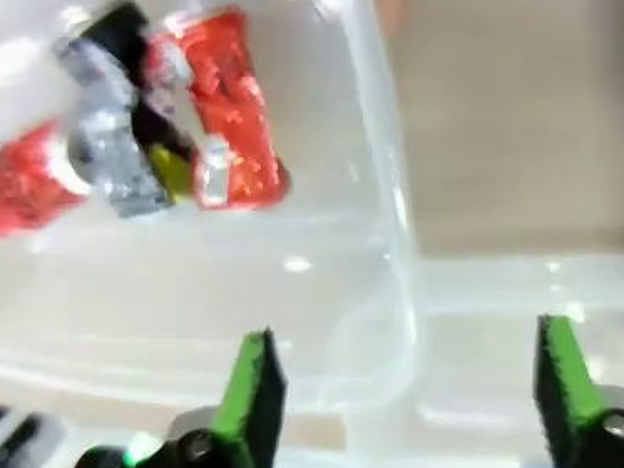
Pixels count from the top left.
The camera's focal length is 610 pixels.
Prompt: What's the camera's distance to the surface at 114,181?
Response: ~29.5 centimeters

Prompt: depth from camera for the surface at 139,418
Response: ~64.3 centimeters

Prompt: Which has the larger distance to the camera, the surface at 268,174 or the surface at 511,171?
Response: the surface at 511,171

Prompt: Estimate the camera's range to the surface at 129,184.
Response: ~29.4 centimeters

Prompt: How much distance lies between the surface at 129,184 and the surface at 268,174, point to point?
Response: ~7.3 centimeters

Prompt: How far is the surface at 189,59 from me, looking through this camera?
Response: ~25.7 centimeters

Prompt: Does the gap between the lens and the surface at 228,102 exceed 36 centimeters?
Response: no

